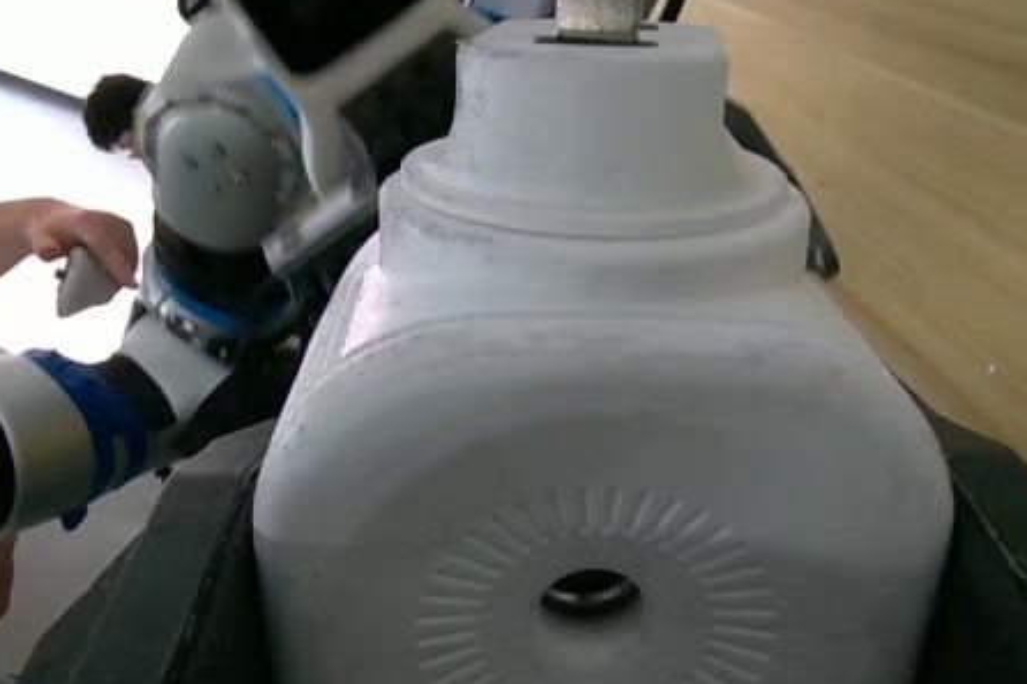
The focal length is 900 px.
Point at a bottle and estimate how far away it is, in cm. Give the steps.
Pixel: (602, 512)
Opposite edges: (275, 439), (933, 439)
Apparent size = 933 − 275 = 658 px
Physical size ≈ 5.1 cm
Depth = focal length × physical size / apparent size = 900 × 5.1 / 658 = 7.0 cm
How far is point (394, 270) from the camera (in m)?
0.077
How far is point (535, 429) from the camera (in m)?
0.066
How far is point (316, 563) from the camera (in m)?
0.070
